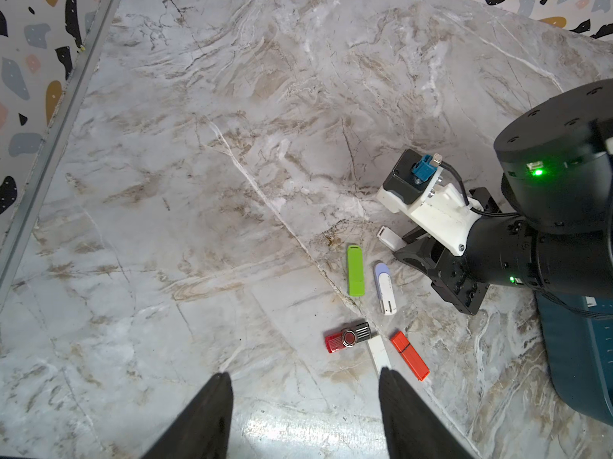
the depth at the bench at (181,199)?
30.7 cm
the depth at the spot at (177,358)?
26.7 cm
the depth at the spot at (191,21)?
36.6 cm
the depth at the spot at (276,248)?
31.0 cm
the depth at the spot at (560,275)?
16.6 cm
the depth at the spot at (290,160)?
34.0 cm
